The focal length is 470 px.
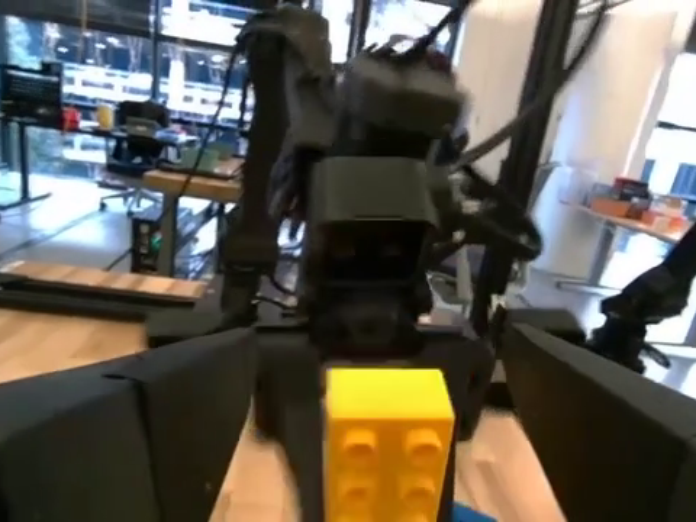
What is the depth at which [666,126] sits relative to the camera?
172.50 inches

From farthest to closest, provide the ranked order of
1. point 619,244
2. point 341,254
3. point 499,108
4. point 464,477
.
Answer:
point 499,108
point 619,244
point 464,477
point 341,254

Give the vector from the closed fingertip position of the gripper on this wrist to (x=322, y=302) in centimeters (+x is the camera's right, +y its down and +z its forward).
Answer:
(-1.9, -0.2, 9.3)

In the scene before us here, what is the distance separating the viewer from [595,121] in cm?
403.9

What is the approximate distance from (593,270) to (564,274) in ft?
0.76

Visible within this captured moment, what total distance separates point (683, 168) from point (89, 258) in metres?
5.05

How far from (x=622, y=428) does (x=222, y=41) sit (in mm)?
4642

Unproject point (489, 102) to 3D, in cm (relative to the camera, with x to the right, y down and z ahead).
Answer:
(127.1, -143.0, 426.2)

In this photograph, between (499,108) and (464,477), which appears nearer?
(464,477)

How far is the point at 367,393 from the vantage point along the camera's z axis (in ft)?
0.35

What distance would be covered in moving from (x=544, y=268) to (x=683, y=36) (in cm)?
223.3

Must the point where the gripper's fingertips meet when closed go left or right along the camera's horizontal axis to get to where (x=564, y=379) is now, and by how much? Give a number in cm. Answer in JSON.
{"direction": "right", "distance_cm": 3.0}

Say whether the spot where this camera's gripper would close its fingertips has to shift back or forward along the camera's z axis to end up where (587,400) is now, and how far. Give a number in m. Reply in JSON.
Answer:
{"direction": "back", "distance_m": 0.034}

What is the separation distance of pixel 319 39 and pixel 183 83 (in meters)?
4.23

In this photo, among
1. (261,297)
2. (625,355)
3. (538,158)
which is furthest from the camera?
(625,355)

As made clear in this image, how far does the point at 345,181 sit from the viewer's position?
0.19 metres

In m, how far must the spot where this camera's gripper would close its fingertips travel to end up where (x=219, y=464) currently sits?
0.04

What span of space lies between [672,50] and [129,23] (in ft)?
15.02

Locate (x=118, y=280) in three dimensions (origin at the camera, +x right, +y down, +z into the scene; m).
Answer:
(-0.390, 0.033, 0.784)

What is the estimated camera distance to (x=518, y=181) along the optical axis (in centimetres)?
64.0

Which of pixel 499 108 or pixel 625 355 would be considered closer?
pixel 625 355

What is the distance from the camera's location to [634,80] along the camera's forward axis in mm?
3999

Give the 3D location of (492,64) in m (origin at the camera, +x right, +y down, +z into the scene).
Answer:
(1.273, -1.737, 4.179)

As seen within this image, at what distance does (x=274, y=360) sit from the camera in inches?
7.19

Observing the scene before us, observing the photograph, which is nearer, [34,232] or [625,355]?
[625,355]

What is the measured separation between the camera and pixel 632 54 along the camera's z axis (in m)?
3.96

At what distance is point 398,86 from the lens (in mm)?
215
